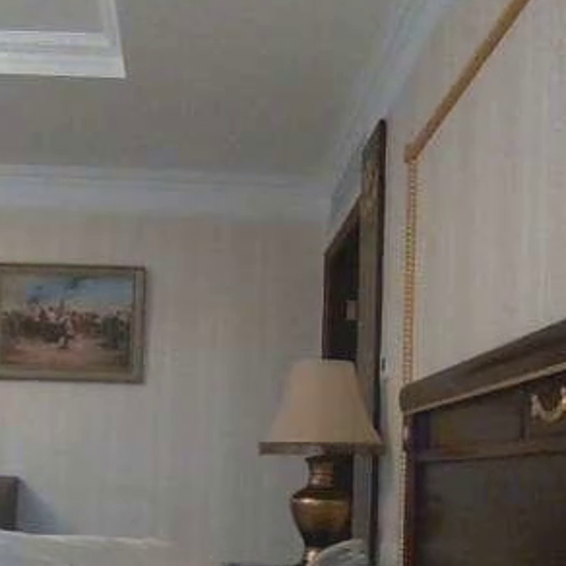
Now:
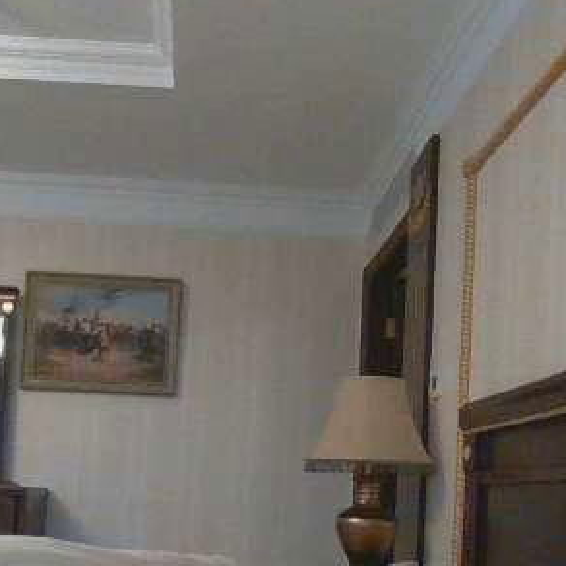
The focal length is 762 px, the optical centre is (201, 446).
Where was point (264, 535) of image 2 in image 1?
[232, 518]
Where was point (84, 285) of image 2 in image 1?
[49, 275]
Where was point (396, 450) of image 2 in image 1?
[346, 432]
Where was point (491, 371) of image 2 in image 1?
[429, 352]
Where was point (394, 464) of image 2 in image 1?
[345, 445]
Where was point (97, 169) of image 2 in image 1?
[59, 159]
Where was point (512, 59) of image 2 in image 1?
[445, 46]
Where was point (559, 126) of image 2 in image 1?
[483, 114]
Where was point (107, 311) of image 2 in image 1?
[72, 299]
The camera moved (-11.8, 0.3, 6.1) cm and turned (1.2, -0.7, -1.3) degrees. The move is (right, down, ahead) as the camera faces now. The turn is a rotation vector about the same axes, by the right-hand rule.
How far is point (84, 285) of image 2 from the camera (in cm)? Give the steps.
Match in image 1: (49, 275)
Lens distortion: small
With the camera's turn undone = (49, 275) rotated by (-1.2, 0.7, 1.3) degrees = (63, 289)
Disparity in x = 63 - 84 = -21 px
Pixels from centre = 63 - 201 = -138 px
Depth = (focal length * move right - pixels from centre * move ahead) / disparity = (762 * (-11.8) - (-138) * 6.1) / (-21) = (-8991.6 - (-841.8)) / (-21) = -8149.8 / (-21) = 388.1 cm
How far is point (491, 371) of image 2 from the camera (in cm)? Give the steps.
Match in image 1: (429, 352)
Lens distortion: small
With the camera's turn undone = (429, 352) rotated by (-1.2, 0.7, 1.3) degrees = (441, 373)
Disparity in x = 441 - 491 = -50 px
Pixels from centre = 441 - 201 = 240 px
Depth = (focal length * move right - pixels from centre * move ahead) / disparity = (762 * (-11.8) - 240 * 6.1) / (-50) = (-8991.6 - 1464) / (-50) = -10455.6 / (-50) = 209.1 cm
